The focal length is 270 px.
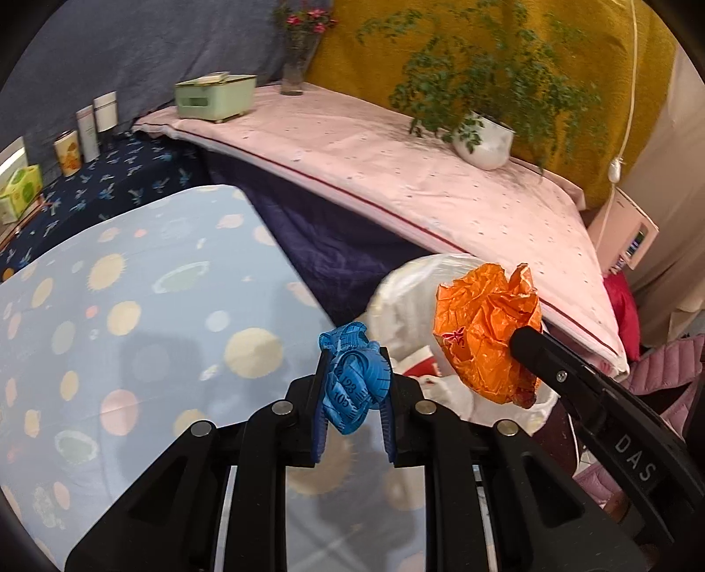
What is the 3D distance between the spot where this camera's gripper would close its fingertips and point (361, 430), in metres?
0.110

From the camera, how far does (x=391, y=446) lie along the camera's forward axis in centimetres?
6.8

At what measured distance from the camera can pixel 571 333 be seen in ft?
1.012

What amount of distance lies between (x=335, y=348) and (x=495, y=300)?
8.6 cm

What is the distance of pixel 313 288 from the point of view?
81.6 centimetres

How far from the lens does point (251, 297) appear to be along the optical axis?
26.8 cm

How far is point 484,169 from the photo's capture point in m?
0.608

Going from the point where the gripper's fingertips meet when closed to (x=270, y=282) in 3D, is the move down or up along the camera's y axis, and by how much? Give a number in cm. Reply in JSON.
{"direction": "up", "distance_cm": 3.8}

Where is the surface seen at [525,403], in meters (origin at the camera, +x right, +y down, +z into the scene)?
(0.091, 0.062, 0.112)

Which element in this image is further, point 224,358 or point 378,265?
point 378,265

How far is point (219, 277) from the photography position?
275 millimetres

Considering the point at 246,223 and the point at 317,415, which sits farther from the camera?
the point at 246,223

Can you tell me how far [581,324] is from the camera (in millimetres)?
301

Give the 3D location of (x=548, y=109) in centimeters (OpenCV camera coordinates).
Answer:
(53.1, -48.0, 47.1)

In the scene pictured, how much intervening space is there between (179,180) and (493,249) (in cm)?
76.8

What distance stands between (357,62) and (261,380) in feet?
3.670

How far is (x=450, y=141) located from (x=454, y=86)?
0.164 metres

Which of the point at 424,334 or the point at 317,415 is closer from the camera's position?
the point at 317,415

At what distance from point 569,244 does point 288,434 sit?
66.3 centimetres

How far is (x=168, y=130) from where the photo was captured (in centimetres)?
49.2

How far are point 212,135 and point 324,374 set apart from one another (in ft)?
1.924

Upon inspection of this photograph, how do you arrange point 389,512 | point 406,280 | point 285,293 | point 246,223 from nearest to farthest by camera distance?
point 389,512
point 285,293
point 406,280
point 246,223

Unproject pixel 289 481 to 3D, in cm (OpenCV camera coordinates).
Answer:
(-4.9, 14.9, 16.2)

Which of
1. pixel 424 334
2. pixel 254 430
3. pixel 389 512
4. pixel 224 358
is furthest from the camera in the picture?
pixel 424 334

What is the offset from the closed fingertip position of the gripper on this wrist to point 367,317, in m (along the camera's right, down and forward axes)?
(0.014, -0.004, 0.133)

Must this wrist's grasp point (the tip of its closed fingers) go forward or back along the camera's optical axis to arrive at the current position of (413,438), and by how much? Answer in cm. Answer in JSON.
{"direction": "back", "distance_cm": 6.2}

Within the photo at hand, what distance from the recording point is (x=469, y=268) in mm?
348
